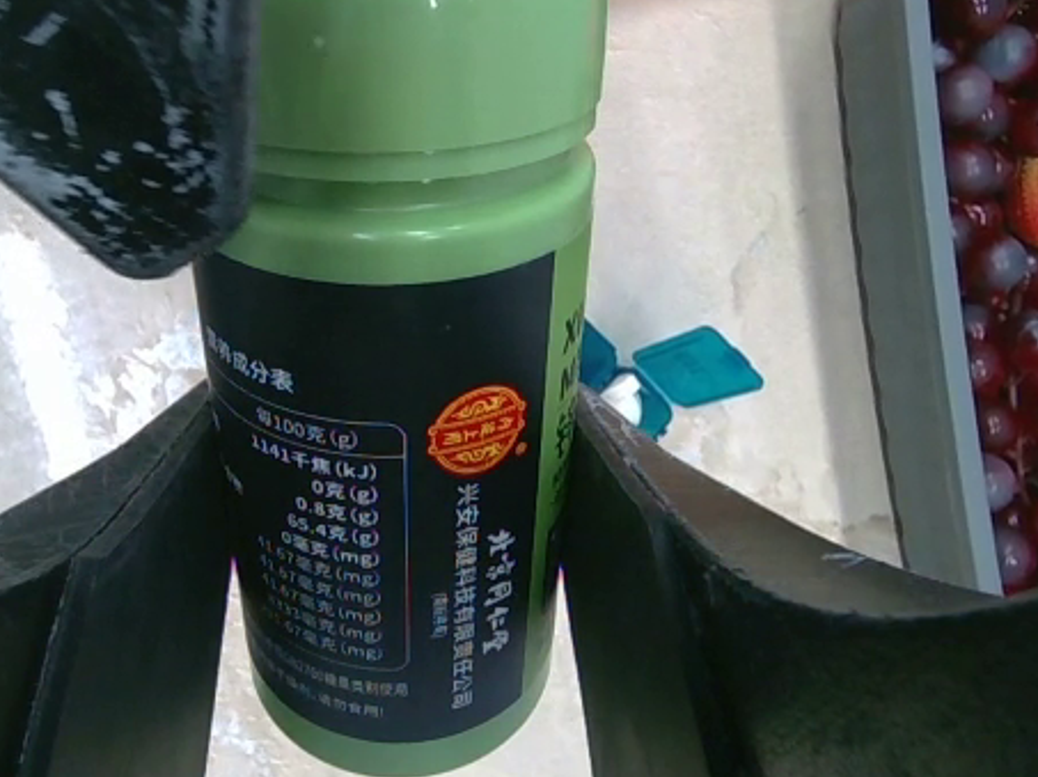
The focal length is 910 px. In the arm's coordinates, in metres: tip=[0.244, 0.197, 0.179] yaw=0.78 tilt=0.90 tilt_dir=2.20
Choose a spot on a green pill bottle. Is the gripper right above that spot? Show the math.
Green pill bottle: pixel (392, 305)
Going straight down, the gripper lands at: (399, 399)
Gap right in the picture ≈ -0.011 m
Gap up in the picture ≈ 0.016 m
Picture right, in the arm's axes = (cos(yaw), sin(yaw)) = (cos(0.78), sin(0.78)) = (0.711, 0.703)
Picture up, in the arm's axes = (-sin(yaw), cos(yaw)) = (-0.703, 0.711)
Move = gap right × picture right + gap up × picture up = -0.011 × (0.711, 0.703) + 0.016 × (-0.703, 0.711) = (-0.019, 0.004) m
New position = tip + move = (0.244, 0.197) + (-0.019, 0.004) = (0.225, 0.201) m
Distance to move = √((-0.019)² + 0.004²) = 0.019 m
Lined up (within 0.02 m)? 0.019 < 0.02, so yes
